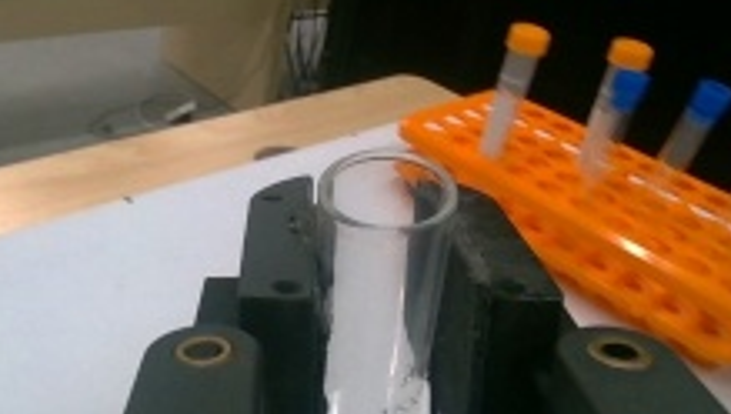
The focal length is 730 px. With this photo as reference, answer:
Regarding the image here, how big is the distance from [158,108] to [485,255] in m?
2.109

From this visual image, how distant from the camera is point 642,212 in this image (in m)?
0.439

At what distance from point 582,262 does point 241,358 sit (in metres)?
0.385

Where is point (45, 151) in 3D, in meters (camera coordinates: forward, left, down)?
(1.761, 0.808, -0.140)

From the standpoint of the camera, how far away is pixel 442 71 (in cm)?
155.4

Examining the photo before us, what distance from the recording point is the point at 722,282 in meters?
0.390

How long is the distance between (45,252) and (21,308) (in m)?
0.047

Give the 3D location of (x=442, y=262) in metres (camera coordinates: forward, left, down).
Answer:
(0.090, -0.009, 0.007)

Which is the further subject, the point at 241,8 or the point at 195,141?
the point at 241,8

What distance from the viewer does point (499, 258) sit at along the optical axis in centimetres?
8.7

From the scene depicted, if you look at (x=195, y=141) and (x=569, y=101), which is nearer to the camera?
(x=195, y=141)

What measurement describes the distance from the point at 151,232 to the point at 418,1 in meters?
1.251

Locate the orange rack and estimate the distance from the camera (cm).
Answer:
(655, 232), 42.0 cm

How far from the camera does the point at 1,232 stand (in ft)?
1.343

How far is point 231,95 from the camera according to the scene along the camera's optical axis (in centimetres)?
213.9

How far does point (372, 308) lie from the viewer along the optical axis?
0.088m

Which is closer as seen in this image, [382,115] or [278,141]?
[278,141]

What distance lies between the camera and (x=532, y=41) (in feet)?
1.369
